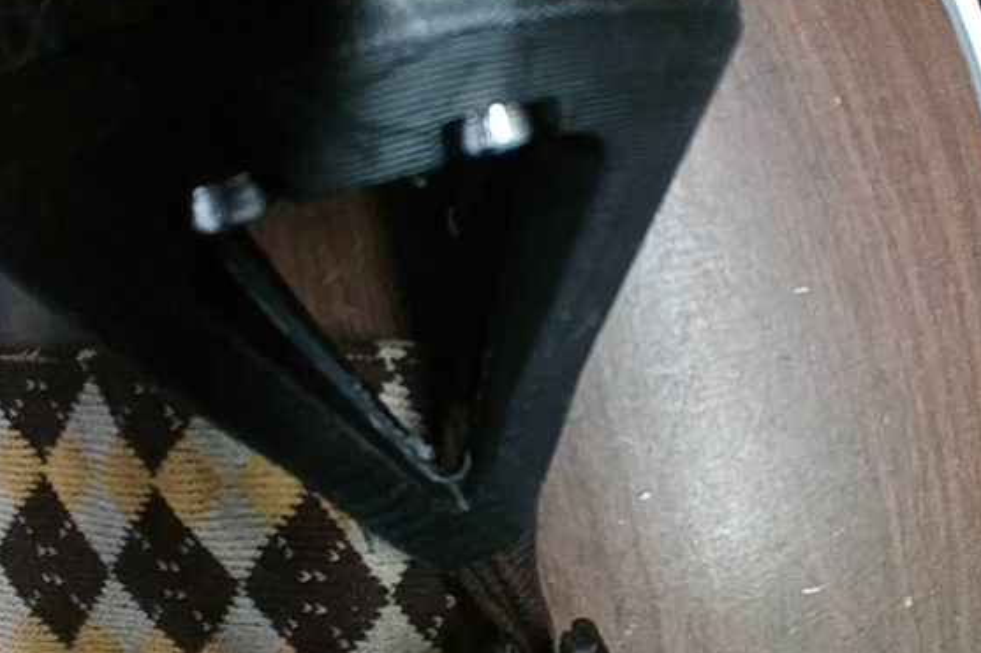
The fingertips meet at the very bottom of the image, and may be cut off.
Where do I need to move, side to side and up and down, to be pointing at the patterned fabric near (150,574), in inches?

left by 2.8, then up by 0.4

